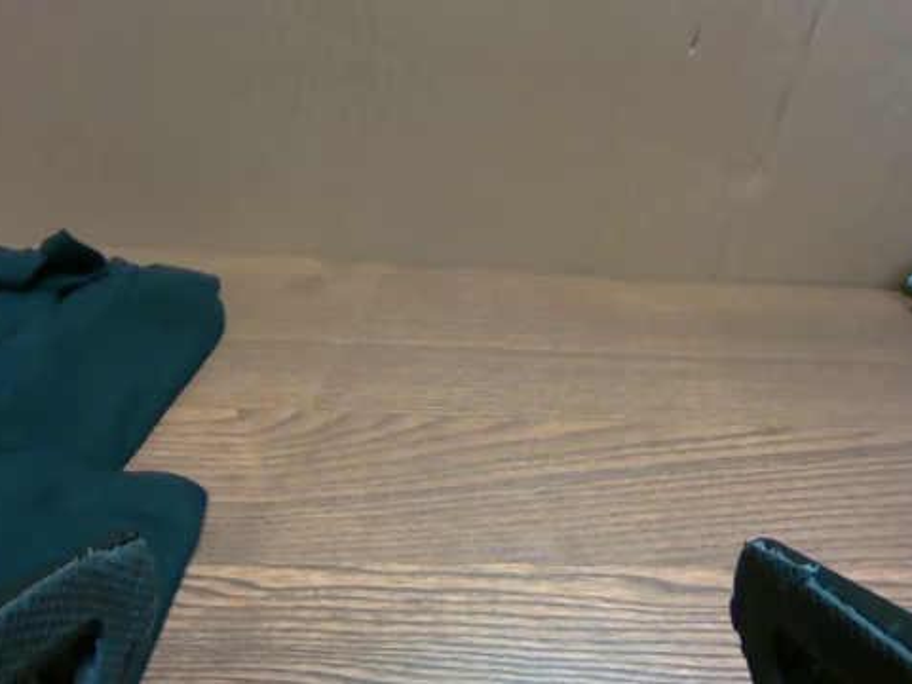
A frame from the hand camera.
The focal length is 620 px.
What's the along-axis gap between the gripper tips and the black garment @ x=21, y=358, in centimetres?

28.2 cm.

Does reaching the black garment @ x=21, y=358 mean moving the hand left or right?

Left.

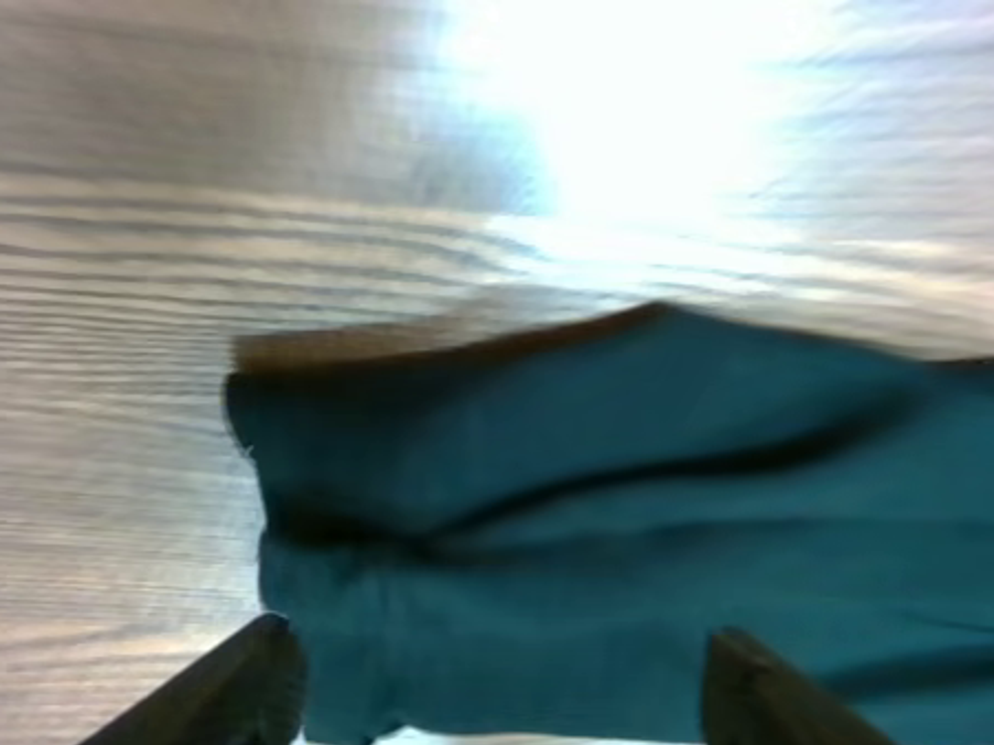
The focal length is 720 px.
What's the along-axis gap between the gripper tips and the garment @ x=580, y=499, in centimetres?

13.4 cm.

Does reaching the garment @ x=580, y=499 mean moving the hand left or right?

Right.

